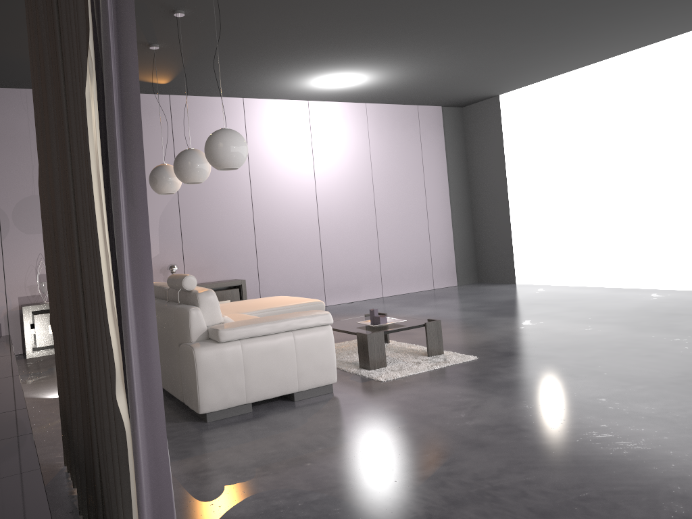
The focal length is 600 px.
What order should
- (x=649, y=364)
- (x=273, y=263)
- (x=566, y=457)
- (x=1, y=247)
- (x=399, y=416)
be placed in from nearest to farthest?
(x=566, y=457)
(x=399, y=416)
(x=649, y=364)
(x=1, y=247)
(x=273, y=263)

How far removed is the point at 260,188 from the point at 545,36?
4.07 m

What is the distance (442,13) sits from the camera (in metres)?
5.58

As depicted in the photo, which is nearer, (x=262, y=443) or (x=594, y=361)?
(x=262, y=443)

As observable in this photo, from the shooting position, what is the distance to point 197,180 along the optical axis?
492cm

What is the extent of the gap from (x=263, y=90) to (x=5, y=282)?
151 inches

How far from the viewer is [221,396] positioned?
351 cm

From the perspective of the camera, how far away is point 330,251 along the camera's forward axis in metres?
8.76

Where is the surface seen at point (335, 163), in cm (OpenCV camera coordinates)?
(-16, -99, 888)

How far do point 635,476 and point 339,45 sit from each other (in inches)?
199

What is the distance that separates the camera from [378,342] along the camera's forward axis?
4.44 meters

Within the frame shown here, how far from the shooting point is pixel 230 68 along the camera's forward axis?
6759mm

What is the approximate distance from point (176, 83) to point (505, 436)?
229 inches

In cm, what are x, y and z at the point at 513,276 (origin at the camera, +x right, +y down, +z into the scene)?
(266, 74, 950)

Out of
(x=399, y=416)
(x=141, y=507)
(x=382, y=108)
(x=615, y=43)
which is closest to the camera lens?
(x=141, y=507)

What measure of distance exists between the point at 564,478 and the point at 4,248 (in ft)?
21.0

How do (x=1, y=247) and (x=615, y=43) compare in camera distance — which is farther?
(x=615, y=43)

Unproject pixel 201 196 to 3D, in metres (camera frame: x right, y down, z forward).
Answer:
(-1.89, -0.44, 7.83)

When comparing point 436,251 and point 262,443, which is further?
point 436,251

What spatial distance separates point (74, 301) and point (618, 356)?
3.61 metres

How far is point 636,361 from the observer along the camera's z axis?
403 centimetres

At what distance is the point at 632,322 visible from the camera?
5.46m

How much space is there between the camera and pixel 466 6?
5463mm
